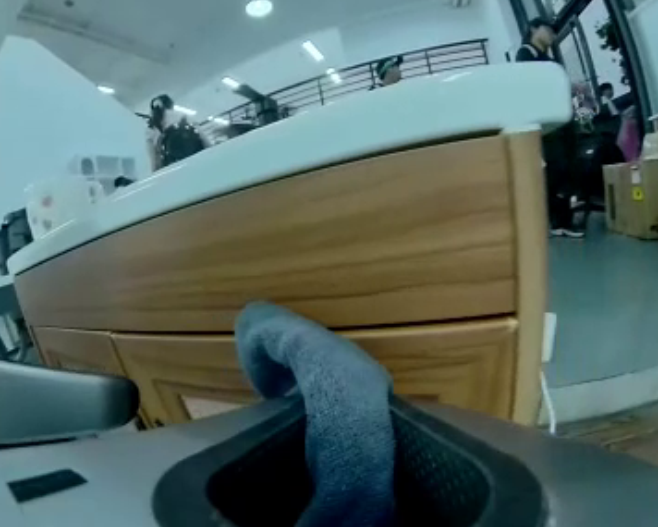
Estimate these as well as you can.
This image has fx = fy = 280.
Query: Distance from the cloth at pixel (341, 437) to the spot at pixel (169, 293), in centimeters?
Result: 13.2
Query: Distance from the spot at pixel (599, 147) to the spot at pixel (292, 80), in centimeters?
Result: 582.8
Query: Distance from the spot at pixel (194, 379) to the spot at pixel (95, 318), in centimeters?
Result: 12.0
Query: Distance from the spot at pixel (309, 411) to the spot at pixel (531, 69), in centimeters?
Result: 15.1
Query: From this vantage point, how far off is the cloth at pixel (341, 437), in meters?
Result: 0.084
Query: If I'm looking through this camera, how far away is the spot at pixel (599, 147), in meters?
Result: 2.011
